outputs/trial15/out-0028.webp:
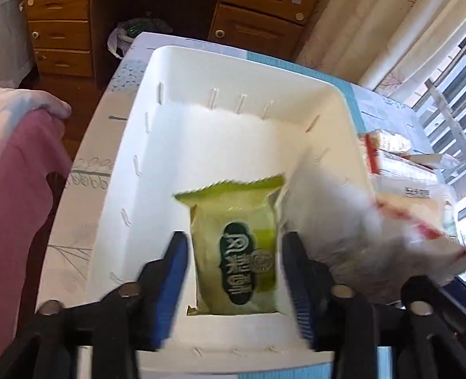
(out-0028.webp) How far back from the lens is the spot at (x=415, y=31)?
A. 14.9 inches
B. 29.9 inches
A.
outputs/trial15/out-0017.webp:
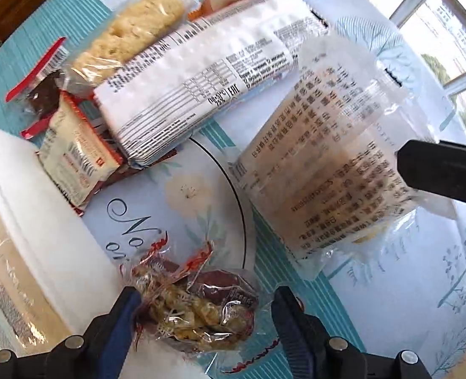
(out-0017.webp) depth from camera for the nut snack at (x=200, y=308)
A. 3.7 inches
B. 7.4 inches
A.
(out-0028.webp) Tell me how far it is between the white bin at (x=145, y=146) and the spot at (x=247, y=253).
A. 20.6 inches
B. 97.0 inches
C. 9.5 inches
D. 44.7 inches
C.
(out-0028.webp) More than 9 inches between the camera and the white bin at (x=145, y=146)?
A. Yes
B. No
A.
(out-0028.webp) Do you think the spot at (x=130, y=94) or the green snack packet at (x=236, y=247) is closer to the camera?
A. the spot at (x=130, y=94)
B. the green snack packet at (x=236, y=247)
B.
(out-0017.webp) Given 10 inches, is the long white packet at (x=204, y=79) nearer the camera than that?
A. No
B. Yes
B.
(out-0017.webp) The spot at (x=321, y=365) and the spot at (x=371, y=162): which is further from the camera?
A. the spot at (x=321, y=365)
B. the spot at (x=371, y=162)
B.
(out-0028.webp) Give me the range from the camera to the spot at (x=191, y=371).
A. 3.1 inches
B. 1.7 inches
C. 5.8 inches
C.
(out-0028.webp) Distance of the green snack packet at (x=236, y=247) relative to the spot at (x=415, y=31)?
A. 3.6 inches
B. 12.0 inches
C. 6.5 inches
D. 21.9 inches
D.
